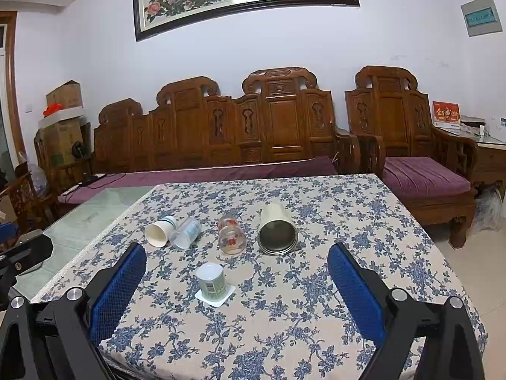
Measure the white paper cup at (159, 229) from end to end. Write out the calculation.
Physical size ~ 9.4 cm
Endpoints: (150, 244), (168, 215)
Size in the image = sqrt((168 - 150)**2 + (244 - 215)**2) = 34 px
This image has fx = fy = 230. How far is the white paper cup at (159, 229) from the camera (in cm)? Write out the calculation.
Depth = focal length * physical size / size in the image = 230 * 9.4 / 34 = 63.6 cm
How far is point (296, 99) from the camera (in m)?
1.473
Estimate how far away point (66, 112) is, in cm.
166.5
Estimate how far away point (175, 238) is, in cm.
57.0
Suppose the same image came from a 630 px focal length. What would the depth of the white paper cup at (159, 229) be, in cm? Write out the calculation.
Depth = focal length * physical size / size in the image = 630 * 9.4 / 34 = 174.2 cm
